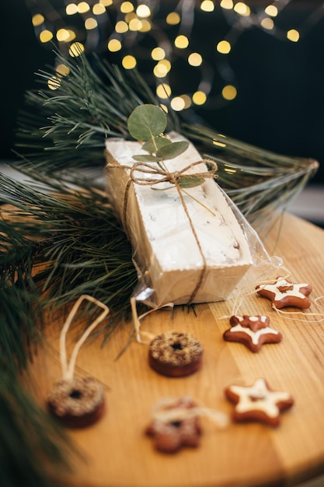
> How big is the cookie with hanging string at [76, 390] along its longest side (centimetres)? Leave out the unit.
9.8
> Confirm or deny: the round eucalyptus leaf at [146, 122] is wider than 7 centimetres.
no
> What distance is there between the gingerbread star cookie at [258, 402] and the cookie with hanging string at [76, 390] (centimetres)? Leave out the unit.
13.7
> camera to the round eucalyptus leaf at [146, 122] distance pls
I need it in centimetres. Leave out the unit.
69.1
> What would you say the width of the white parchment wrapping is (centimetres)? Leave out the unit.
9.7
